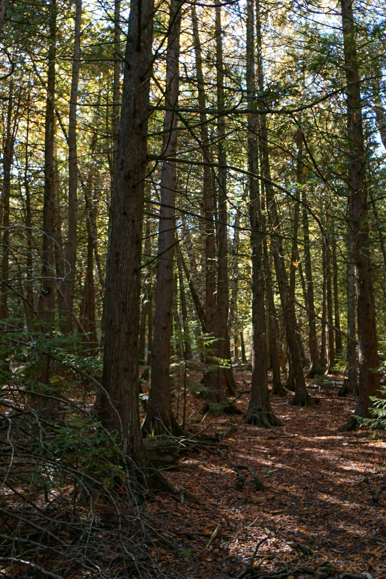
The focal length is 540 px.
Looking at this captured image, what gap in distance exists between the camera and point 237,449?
33.4ft

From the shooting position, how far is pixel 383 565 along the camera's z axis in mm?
5160

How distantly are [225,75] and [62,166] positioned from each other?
14.6 metres

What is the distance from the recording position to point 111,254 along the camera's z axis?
6060 millimetres

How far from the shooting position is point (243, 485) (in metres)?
7.69

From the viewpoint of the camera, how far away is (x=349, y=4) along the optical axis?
10.7 m

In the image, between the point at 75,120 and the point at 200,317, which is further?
the point at 200,317

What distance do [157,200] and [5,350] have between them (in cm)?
961

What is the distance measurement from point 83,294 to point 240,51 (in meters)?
9.83

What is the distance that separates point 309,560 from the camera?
529 cm

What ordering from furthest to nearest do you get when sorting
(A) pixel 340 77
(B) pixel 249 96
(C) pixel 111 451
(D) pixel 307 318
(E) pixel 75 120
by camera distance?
(D) pixel 307 318 → (E) pixel 75 120 → (A) pixel 340 77 → (B) pixel 249 96 → (C) pixel 111 451

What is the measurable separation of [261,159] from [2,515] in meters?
10.3

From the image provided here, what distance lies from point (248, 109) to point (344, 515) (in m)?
4.83

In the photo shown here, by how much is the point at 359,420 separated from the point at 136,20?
23.8 feet

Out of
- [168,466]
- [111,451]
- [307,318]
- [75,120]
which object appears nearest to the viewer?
[111,451]

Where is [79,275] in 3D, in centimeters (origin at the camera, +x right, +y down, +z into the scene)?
(-332, -51, 1608)

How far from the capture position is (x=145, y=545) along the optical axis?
16.8 feet

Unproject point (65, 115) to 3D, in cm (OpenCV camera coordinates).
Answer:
(-308, -425, 1269)

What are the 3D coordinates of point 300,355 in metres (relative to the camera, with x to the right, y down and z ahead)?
(3.16, 1.83, 15.97)

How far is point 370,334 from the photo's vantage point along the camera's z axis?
1178 centimetres

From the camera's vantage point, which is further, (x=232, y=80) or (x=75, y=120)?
(x=75, y=120)

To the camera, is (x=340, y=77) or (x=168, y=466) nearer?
(x=168, y=466)

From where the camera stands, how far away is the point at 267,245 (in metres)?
10.7
